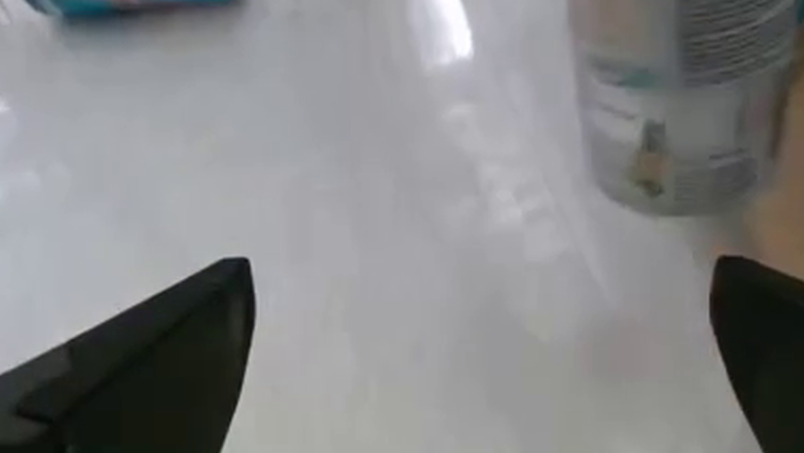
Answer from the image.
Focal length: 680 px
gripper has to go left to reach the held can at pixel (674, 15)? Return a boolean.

False

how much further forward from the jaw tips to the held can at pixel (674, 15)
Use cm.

Approx. 5.9 centimeters

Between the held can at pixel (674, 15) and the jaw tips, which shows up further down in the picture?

The jaw tips

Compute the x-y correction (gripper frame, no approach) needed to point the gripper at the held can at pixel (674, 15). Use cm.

Right 4.7 centimeters, up 3.7 centimeters

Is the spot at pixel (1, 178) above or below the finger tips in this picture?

Above

